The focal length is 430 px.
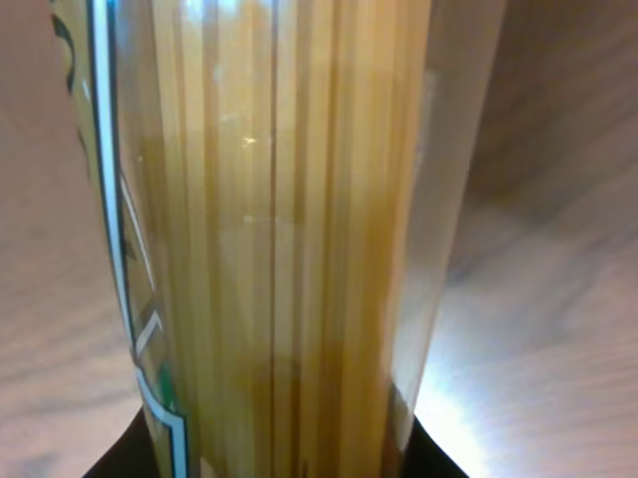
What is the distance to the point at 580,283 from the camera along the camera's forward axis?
0.114 metres

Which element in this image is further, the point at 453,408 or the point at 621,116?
the point at 453,408

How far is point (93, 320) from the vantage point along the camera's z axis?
0.140m

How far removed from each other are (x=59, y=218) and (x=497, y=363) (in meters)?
0.140

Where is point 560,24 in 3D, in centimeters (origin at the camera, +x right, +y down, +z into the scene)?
(5.6, -5.0, 10.2)

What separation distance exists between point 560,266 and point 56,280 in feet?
0.499

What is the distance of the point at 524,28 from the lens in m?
0.104

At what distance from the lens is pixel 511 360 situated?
121 mm

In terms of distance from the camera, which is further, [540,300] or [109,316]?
[109,316]

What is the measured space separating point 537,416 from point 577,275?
42mm

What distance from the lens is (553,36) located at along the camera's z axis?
0.103 metres

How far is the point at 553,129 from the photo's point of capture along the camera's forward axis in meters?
0.107

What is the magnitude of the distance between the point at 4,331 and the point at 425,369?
144 millimetres

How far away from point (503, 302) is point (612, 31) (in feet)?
0.226

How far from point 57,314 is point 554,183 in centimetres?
15.6

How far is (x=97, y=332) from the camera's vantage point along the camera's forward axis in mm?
141

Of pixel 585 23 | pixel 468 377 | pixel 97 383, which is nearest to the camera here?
pixel 585 23

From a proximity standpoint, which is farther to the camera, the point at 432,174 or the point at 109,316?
the point at 109,316

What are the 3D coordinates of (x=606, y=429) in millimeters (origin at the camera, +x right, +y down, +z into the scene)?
(79, 52, 122)

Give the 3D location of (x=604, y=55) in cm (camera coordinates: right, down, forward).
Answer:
(6.6, -4.3, 10.3)

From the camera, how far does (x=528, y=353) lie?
0.120 metres

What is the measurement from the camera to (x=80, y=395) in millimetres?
148

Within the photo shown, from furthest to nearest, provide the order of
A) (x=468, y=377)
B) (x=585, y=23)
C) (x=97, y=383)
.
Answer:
(x=97, y=383), (x=468, y=377), (x=585, y=23)
